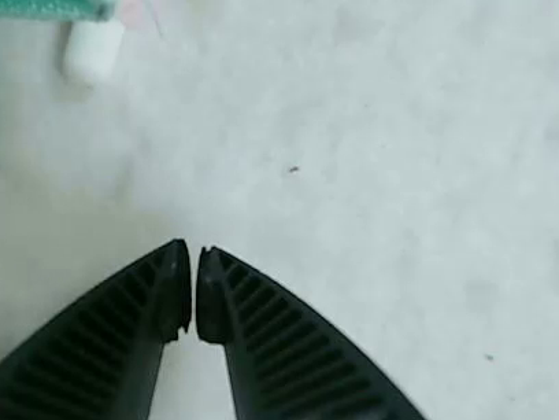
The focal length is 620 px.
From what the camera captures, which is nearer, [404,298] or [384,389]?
[384,389]

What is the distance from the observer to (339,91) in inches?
7.16

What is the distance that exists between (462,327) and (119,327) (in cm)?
11.0

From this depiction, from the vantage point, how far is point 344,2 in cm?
18.5

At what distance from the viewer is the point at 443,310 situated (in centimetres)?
18.2

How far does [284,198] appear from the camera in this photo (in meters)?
0.17

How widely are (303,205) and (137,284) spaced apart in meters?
0.07

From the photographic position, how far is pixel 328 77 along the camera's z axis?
0.18 meters

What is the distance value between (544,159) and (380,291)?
6.6 cm

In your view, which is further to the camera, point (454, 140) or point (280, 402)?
point (454, 140)

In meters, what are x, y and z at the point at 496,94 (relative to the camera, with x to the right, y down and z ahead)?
(0.066, -0.035, 0.193)

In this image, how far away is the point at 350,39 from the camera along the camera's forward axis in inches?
7.24

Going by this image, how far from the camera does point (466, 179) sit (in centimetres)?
18.8

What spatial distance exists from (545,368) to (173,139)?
0.415 feet

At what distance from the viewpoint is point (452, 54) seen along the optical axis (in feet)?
0.62

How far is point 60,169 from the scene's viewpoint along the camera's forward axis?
162mm

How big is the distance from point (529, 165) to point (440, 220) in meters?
0.03

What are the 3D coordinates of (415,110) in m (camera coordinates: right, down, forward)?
(0.040, -0.030, 0.186)

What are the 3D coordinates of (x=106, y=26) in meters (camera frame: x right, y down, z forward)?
(-0.046, -0.048, 0.159)
